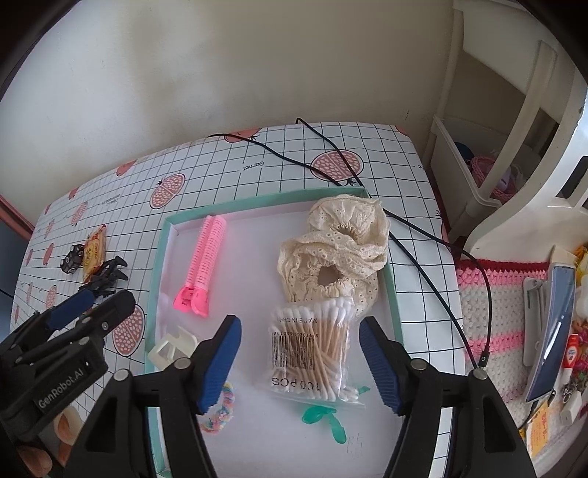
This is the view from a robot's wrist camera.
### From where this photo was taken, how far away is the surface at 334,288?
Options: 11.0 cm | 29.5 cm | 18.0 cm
18.0 cm

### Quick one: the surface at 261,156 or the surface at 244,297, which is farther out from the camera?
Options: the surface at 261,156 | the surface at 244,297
the surface at 261,156

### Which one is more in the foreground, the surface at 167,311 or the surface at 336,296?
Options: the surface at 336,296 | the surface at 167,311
the surface at 336,296

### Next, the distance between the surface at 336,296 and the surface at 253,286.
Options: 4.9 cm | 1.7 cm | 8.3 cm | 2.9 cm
8.3 cm

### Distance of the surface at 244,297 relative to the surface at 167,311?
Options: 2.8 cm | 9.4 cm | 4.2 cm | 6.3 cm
9.4 cm

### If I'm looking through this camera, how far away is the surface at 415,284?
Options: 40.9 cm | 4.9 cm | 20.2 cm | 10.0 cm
20.2 cm

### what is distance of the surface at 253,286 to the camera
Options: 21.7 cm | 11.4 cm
21.7 cm

